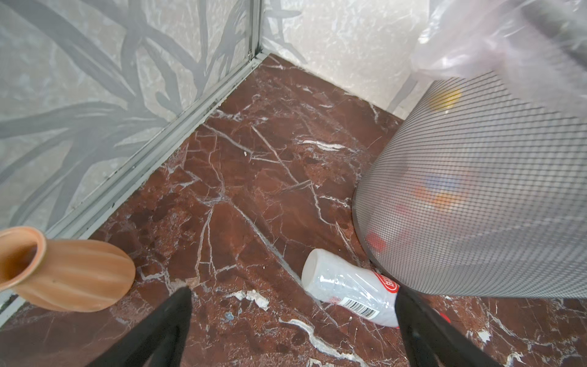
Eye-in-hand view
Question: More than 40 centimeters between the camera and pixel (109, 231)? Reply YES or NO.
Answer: NO

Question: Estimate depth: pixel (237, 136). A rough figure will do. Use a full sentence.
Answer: Looking through the camera, pixel (237, 136) is about 38 centimeters away.

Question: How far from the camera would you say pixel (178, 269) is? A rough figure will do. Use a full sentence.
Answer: From the viewpoint of this photo, pixel (178, 269) is 26 centimeters away.

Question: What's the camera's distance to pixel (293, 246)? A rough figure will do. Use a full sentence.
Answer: Seen from the camera, pixel (293, 246) lies at a depth of 30 centimeters.

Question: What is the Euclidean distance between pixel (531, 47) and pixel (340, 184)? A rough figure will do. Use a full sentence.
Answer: Between pixel (531, 47) and pixel (340, 184), the distance is 28 centimeters.

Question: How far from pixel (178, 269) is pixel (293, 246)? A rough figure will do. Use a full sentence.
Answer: A straight line from pixel (293, 246) to pixel (178, 269) would be 15 centimeters long.

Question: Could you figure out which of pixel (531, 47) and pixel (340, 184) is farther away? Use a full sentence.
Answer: Given pixel (531, 47) and pixel (340, 184), the farther one from the lens is pixel (340, 184).

